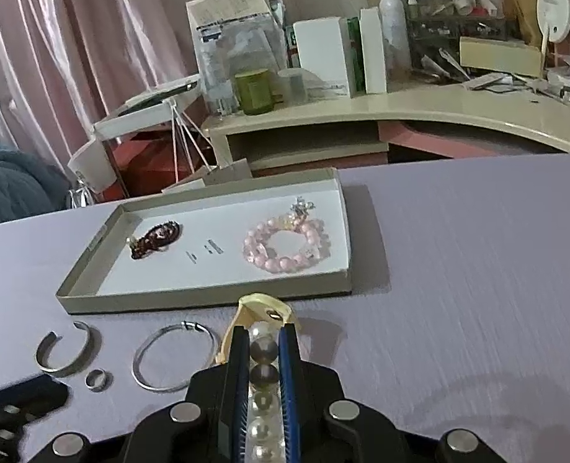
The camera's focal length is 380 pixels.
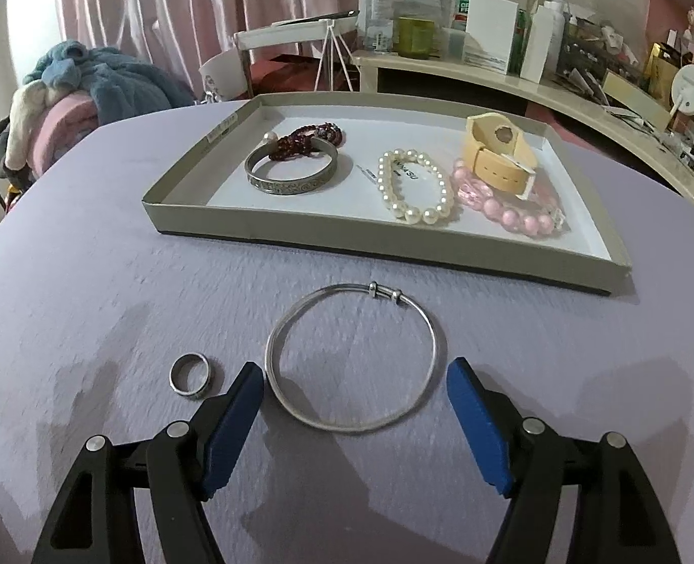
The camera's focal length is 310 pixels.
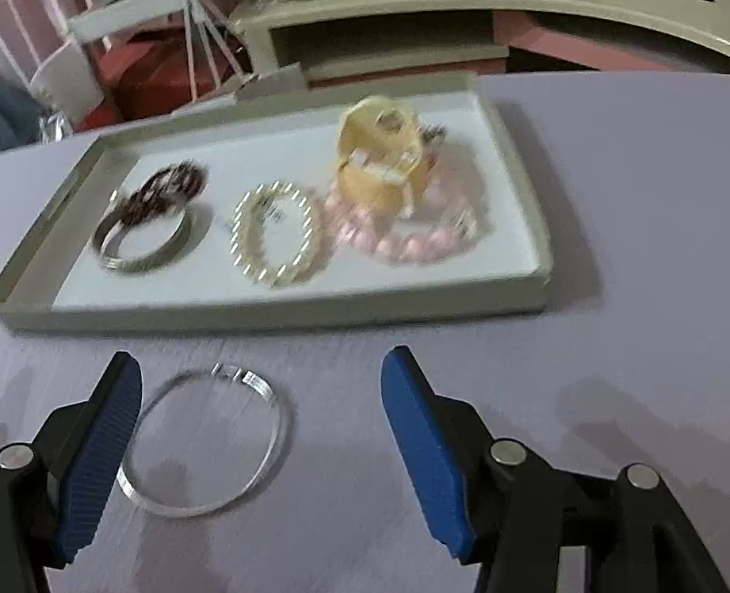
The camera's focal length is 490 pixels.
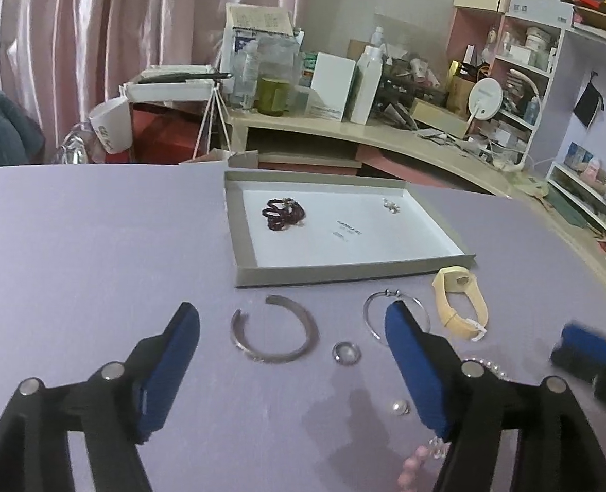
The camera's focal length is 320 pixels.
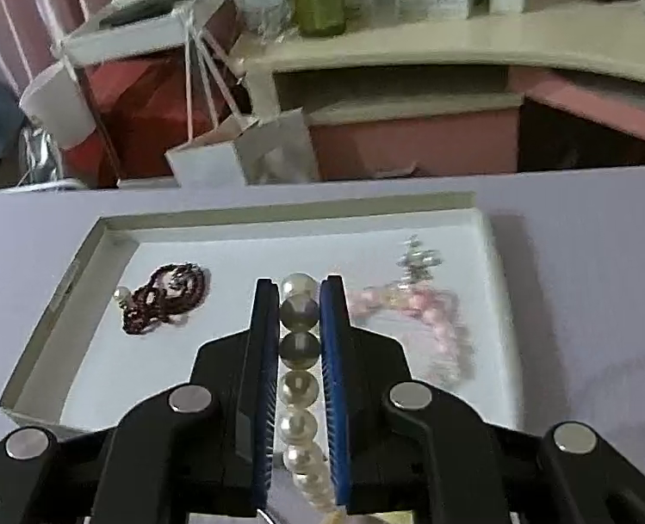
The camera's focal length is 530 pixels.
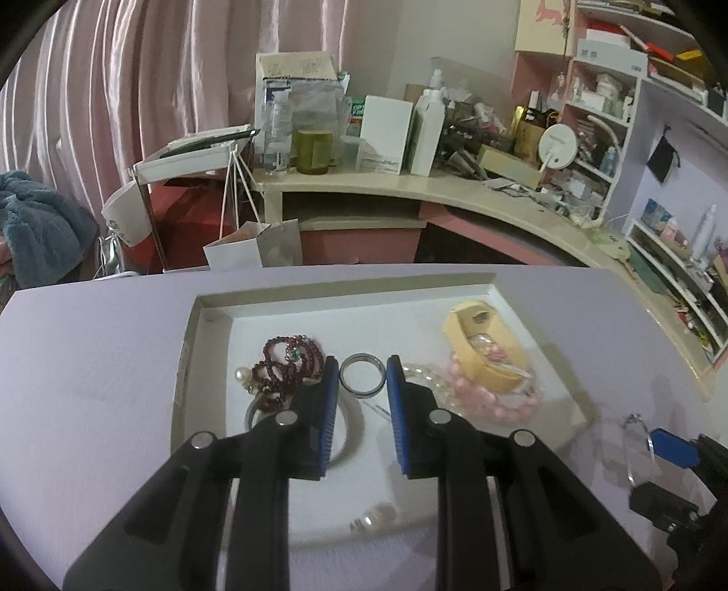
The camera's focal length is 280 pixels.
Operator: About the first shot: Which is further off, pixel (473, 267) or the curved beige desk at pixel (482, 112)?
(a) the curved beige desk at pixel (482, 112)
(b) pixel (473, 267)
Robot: (a) the curved beige desk at pixel (482, 112)
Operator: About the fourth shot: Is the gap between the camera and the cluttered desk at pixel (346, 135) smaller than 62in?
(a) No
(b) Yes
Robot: (b) Yes
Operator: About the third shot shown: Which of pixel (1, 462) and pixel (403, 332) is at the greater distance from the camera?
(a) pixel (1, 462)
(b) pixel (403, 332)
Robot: (b) pixel (403, 332)
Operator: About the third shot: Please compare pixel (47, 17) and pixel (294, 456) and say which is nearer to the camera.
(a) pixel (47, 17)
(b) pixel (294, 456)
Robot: (b) pixel (294, 456)
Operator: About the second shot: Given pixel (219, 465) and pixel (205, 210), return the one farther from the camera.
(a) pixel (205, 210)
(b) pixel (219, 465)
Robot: (a) pixel (205, 210)
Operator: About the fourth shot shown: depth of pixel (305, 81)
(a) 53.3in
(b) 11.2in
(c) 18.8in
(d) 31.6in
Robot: (d) 31.6in
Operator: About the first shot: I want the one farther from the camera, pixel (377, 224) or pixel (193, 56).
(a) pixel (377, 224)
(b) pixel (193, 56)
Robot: (b) pixel (193, 56)
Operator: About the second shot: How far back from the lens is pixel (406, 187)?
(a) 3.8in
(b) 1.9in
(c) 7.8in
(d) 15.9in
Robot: (c) 7.8in
